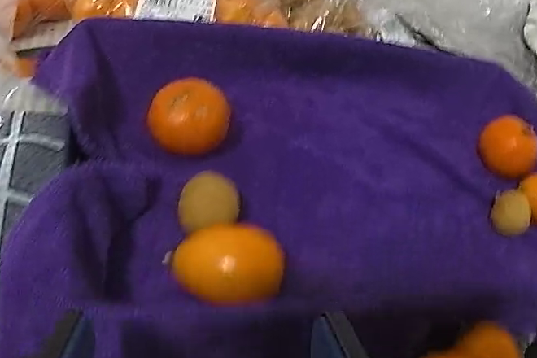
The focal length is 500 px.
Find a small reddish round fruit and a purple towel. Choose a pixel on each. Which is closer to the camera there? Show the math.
Small reddish round fruit: pixel (190, 112), depth ≈ 24.2 cm
Purple towel: pixel (348, 153), depth ≈ 28.3 cm
Compare the depths: 24.2 < 28.3
Closer: small reddish round fruit
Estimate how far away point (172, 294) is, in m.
0.20
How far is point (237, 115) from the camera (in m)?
0.29
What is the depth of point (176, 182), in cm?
24.2
